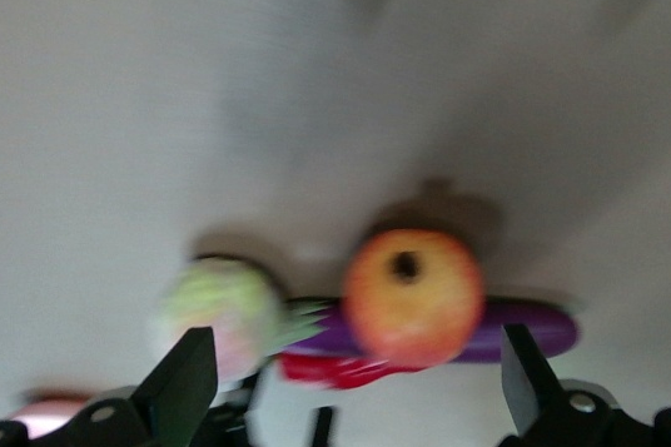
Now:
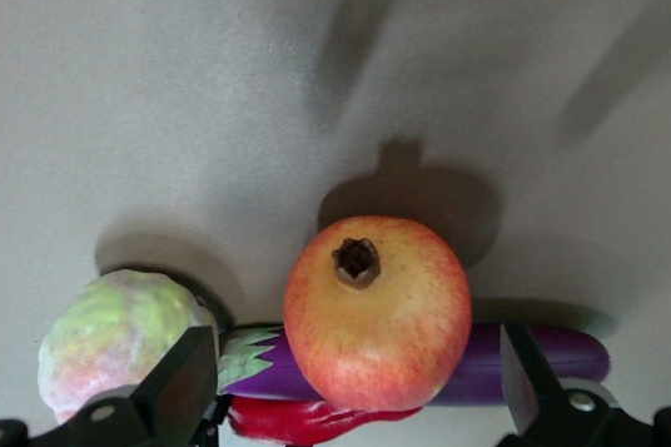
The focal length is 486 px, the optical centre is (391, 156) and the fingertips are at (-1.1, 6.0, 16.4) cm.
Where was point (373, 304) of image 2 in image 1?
[415, 296]
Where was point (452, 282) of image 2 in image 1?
[470, 281]
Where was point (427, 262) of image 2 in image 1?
[453, 267]
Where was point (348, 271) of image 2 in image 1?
[398, 272]
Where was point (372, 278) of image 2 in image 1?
[415, 278]
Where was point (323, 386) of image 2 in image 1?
[376, 350]
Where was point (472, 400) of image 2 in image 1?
[474, 359]
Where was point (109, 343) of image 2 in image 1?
[213, 315]
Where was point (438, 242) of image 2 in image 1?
[461, 251]
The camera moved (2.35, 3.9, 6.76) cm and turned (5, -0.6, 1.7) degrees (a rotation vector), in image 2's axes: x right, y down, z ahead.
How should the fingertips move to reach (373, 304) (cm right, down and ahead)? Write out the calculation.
Same point in image 1: (415, 296)
Lens distortion: small
Corrected for the turn = (415, 296) rotated by (-5, 0.6, -1.7) degrees = (426, 342)
Disparity in x = 426 - 373 = 53 px
Pixels from centre = 426 - 391 = 35 px
Depth = (focal length × move right - pixels from centre × move ahead) / disparity = (486 × 2.35 - 35 × 6.76) / 53 = (1142.1 - 236.6) / 53 = 905.5 / 53 = 17.1 cm
Right of the camera = (x - centre x) × depth / focal length = (373 - 391) × 17.1 / 486 = -0.6 cm
Down from the camera = (y - centre y) × depth / focal length = (304 - 156) × 17.1 / 486 = 5.2 cm
Offset = (right, down, depth) - fingertips = (-0.6, 5.2, 17.1) - (-1.1, 6.0, 16.4) = (0.5, -0.8, 0.7) cm
Is that point where the fingertips would close? maybe
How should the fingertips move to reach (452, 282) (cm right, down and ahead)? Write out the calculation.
Same point in image 1: (470, 281)
Lens distortion: small
Corrected for the turn = (470, 281) rotated by (-5, 0.6, -1.7) degrees = (482, 325)
Disparity in y = 325 - 282 = 43 px
Pixels from centre = 325 - 156 = 169 px
Depth = (focal length × move down - pixels from centre × move ahead) / disparity = (486 × 3.9 - 169 × 6.76) / 43 = (1895.4 - 1142.44) / 43 = 752.96 / 43 = 17.5 cm
Right of the camera = (x - centre x) × depth / focal length = (452 - 391) × 17.5 / 486 = 2.2 cm
Down from the camera = (y - centre y) × depth / focal length = (282 - 156) × 17.5 / 486 = 4.5 cm
Offset = (right, down, depth) - fingertips = (2.2, 4.5, 17.5) - (-1.1, 6.0, 16.4) = (3.3, -1.5, 1.1) cm
Is that point where the fingertips would close? maybe
